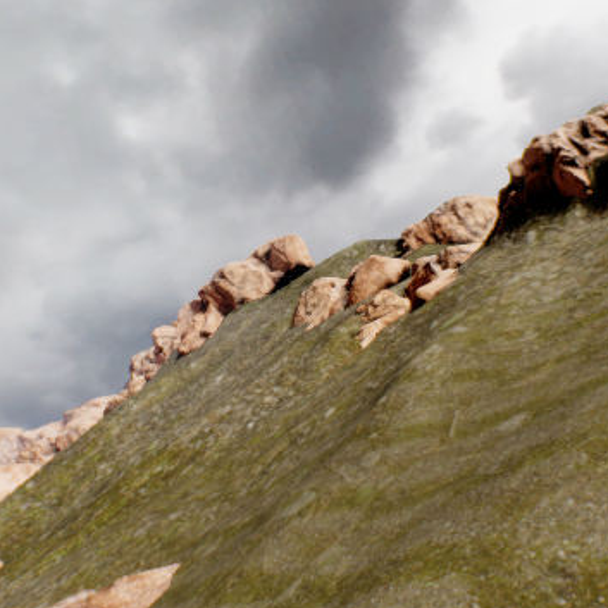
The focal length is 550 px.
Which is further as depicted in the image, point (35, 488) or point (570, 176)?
point (35, 488)

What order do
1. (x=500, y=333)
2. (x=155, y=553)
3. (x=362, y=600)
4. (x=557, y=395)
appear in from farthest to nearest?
(x=155, y=553)
(x=500, y=333)
(x=557, y=395)
(x=362, y=600)

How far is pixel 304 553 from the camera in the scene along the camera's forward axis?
43.0ft

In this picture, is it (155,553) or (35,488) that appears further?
(35,488)

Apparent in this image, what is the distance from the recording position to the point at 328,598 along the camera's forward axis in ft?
32.9

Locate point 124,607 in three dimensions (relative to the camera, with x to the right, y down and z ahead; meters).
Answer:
(-5.70, 9.52, 18.72)

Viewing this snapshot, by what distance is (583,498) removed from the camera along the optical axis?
763cm

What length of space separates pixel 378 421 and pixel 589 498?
1169cm

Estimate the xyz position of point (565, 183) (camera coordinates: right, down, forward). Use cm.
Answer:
(1624, -758, 3359)

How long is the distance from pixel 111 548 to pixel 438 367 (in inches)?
819

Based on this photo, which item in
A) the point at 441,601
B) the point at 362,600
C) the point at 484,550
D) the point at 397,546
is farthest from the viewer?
the point at 397,546

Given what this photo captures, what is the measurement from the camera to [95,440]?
268 feet

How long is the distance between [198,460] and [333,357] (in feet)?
52.1

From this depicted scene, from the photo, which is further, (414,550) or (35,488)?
(35,488)

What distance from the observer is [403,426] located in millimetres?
17581

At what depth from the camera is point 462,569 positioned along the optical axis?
745 centimetres

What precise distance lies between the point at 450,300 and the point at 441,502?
22.0 m

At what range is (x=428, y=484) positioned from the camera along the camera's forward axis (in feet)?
41.5

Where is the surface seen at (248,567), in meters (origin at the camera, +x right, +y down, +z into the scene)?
(-1.31, 6.17, 13.88)

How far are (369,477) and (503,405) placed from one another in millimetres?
4040

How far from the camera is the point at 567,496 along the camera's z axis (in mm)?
7815

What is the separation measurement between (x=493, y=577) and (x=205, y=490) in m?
27.2

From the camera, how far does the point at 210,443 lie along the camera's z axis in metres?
50.4
